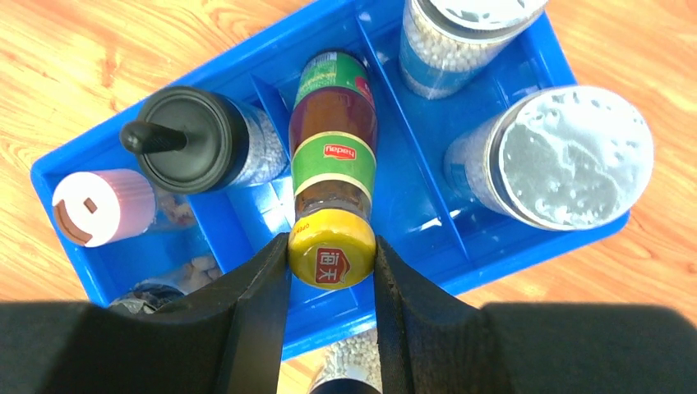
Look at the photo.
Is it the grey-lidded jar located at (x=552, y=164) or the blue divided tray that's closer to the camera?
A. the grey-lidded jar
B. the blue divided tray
A
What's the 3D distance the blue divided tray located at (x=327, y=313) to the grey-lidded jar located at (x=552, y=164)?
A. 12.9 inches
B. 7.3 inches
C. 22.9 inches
B
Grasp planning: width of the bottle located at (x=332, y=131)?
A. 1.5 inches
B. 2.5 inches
A
